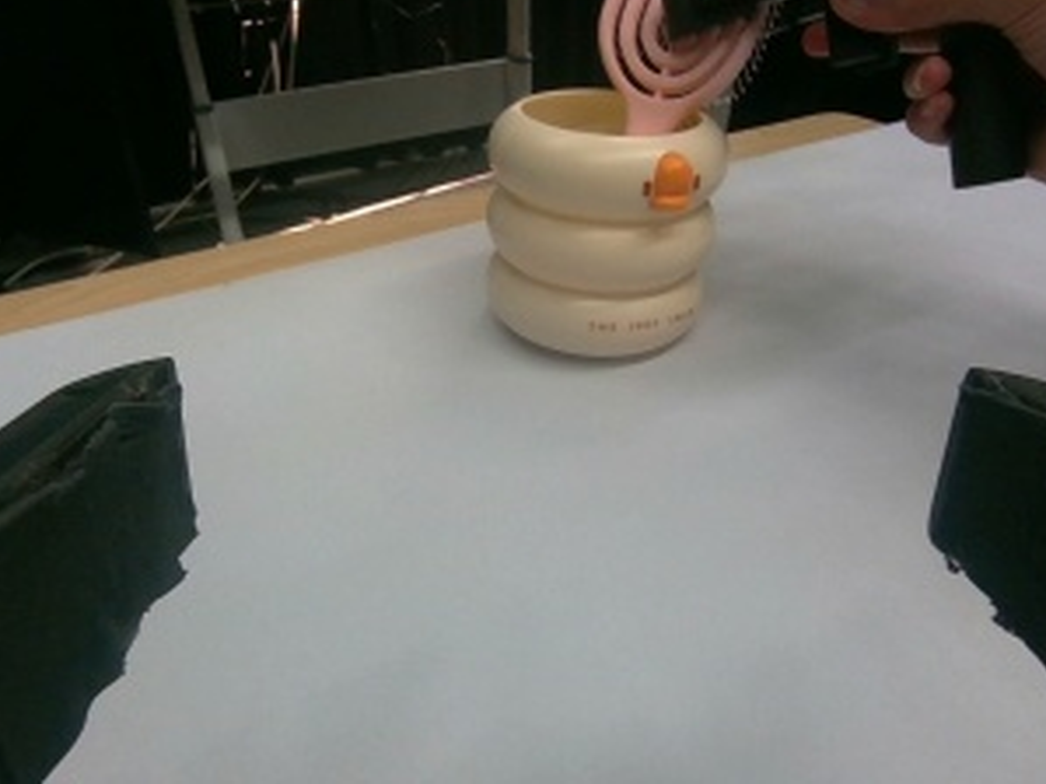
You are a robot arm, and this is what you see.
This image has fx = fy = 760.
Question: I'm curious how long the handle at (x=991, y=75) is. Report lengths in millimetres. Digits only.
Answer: 54

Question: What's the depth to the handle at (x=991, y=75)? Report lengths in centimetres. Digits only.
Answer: 27.4

